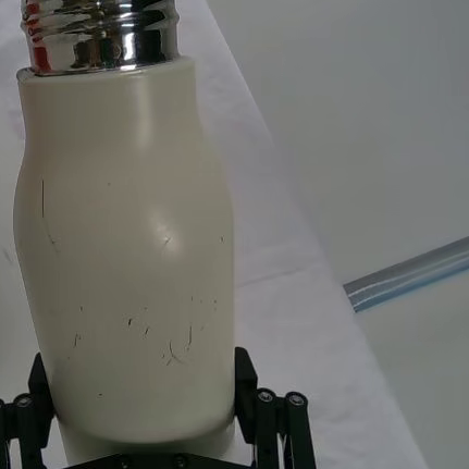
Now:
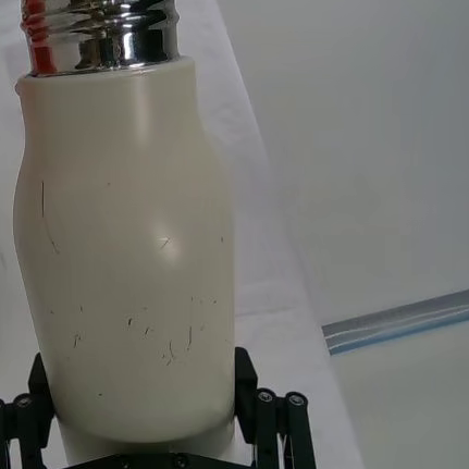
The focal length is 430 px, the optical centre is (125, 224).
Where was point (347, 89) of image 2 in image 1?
[340, 39]
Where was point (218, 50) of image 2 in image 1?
[198, 19]
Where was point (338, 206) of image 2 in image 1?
[346, 160]
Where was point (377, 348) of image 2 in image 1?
[404, 299]
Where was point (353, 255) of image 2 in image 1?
[367, 208]
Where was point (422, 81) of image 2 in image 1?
[419, 17]
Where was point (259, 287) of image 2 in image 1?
[271, 252]
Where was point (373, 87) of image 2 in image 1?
[367, 32]
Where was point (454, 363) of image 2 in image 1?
out of view
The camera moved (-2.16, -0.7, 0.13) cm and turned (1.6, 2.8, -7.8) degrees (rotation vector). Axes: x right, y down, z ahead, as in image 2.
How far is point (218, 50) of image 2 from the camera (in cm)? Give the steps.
In image 1: (198, 19)
Lens distortion: small
Without the rotation = (198, 19) rotated by (-1.6, -2.8, 7.8) degrees = (202, 45)
Shift in x = 202 − 218 = -16 px
Pixels from centre = 202 − 125 = 77 px
Depth = (focal length × move right − pixels from centre × move ahead) / shift = (430 × (-2.16) − 77 × 0.13) / (-16) = (-928.8 − 10.01) / (-16) = -938.81 / (-16) = 58.7 cm
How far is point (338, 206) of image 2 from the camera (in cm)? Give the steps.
In image 1: (346, 160)
Lens distortion: small
Without the rotation = (346, 160) rotated by (-1.6, -2.8, 7.8) degrees = (325, 202)
Shift in x = 325 − 338 = -13 px
Pixels from centre = 325 − 125 = 200 px
Depth = (focal length × move right − pixels from centre × move ahead) / shift = (430 × (-2.16) − 200 × 0.13) / (-13) = (-928.8 − 26) / (-13) = -954.8 / (-13) = 73.4 cm
